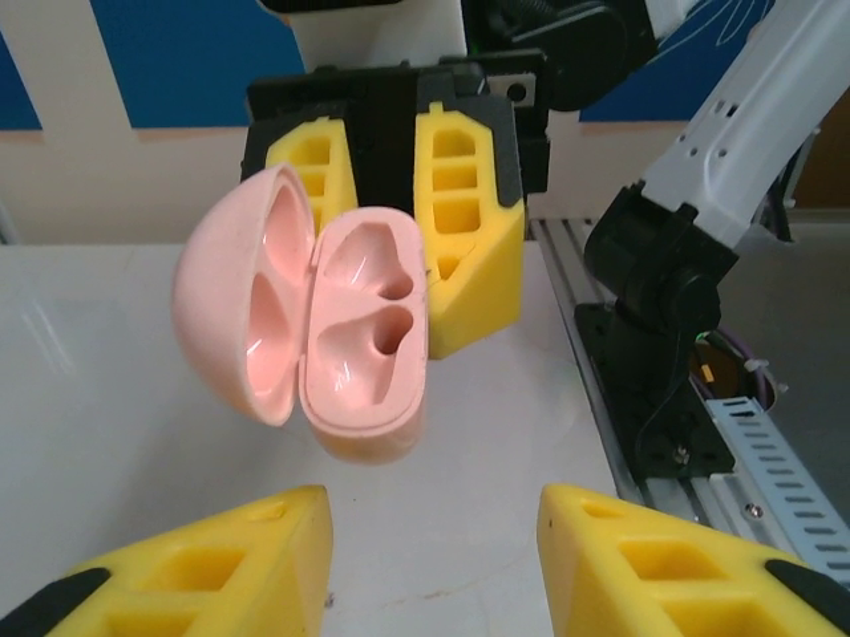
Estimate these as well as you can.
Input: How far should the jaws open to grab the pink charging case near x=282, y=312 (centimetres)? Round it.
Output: 4 centimetres
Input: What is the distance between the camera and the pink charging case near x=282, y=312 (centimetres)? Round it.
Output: 9 centimetres
